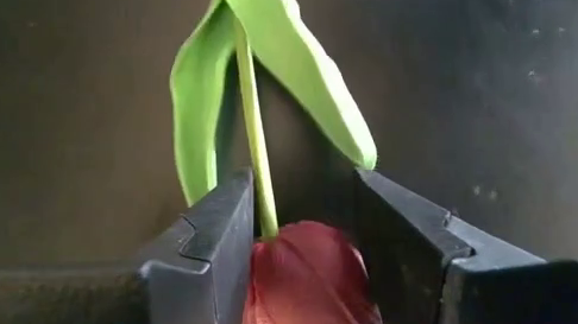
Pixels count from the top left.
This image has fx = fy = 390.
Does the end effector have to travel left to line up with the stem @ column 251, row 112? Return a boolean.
true
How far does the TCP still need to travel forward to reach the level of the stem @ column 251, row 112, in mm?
5
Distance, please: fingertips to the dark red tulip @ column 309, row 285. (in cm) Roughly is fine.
3
